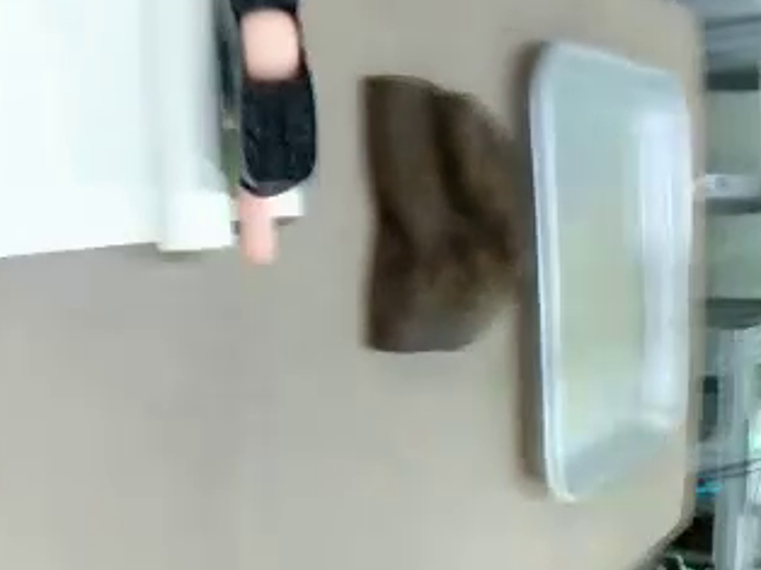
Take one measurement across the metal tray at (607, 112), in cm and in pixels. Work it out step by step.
True size ≈ 37.3 cm
Edges: (611, 54), (611, 481)
Apparent size = 481 − 54 = 427 px
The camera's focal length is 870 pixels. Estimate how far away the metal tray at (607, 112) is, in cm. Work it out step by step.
Distance = focal length × true size ÷ apparent size = 870 × 37.3 ÷ 427 = 76.0 cm
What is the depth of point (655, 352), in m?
0.87
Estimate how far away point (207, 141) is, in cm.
28.4
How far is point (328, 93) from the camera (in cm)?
46.3
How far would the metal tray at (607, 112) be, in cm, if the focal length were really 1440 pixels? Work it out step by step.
Distance = focal length × true size ÷ apparent size = 1440 × 37.3 ÷ 427 = 125.8 cm
